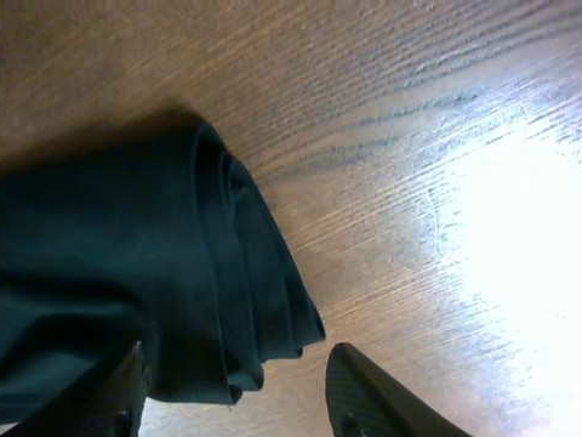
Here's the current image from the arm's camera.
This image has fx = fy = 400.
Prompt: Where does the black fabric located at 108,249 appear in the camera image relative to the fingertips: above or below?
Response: above

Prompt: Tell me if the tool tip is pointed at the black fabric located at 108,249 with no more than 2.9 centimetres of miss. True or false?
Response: false

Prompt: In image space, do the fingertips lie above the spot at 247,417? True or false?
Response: true

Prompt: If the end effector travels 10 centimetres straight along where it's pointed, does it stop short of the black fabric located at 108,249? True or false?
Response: false

